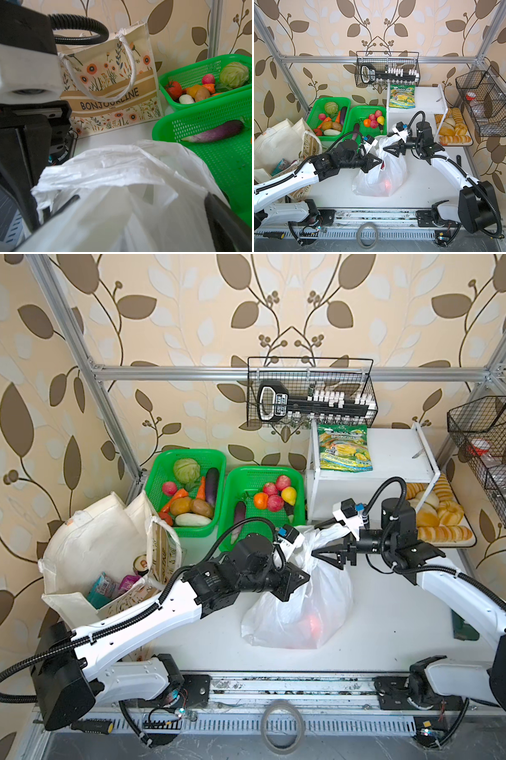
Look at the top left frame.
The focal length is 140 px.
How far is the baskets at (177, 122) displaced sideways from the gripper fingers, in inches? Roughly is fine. Right 4 in.
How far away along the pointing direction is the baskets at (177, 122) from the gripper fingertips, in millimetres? Roughly 294 mm.
